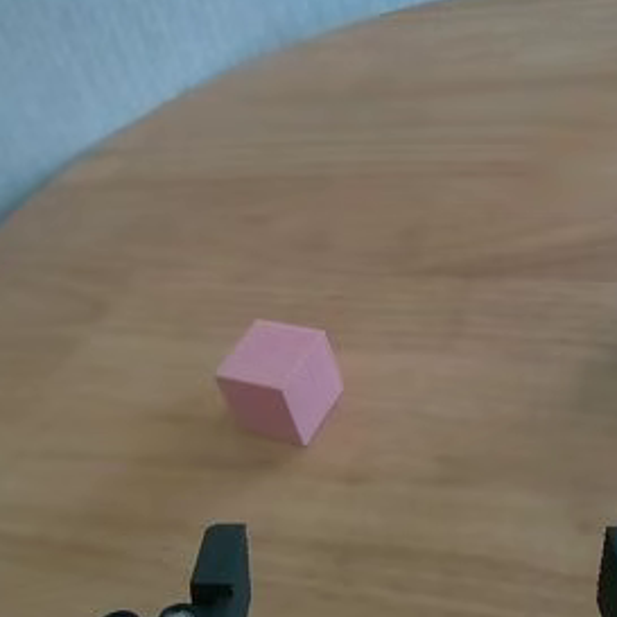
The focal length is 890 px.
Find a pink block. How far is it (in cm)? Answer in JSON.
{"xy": [281, 385], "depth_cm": 30.1}
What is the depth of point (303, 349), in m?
0.311
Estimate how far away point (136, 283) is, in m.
0.420
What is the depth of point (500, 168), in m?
0.428
